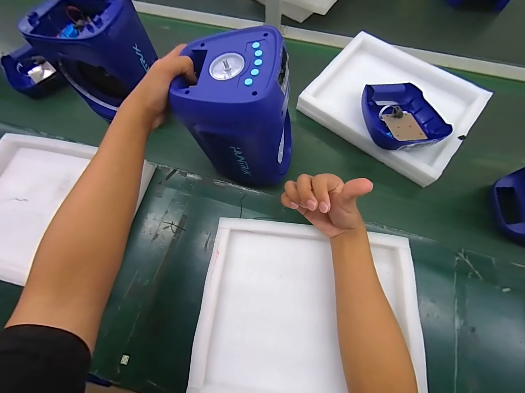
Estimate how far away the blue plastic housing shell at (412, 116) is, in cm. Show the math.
Endpoints: (366, 125), (452, 126)
Real span: about 19.4 cm
Apparent span = sqrt((452 - 366)^2 + (126 - 125)^2) = 86 px
Focal length: about 220 px
Depth = focal length * real span / apparent span = 220 * 19.4 / 86 = 49.6 cm
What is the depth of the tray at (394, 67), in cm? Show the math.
Endpoints: (330, 61), (461, 142)
Real span: about 38.2 cm
Apparent span = sqrt((461 - 330)^2 + (142 - 61)^2) = 154 px
Depth = focal length * real span / apparent span = 220 * 38.2 / 154 = 54.6 cm
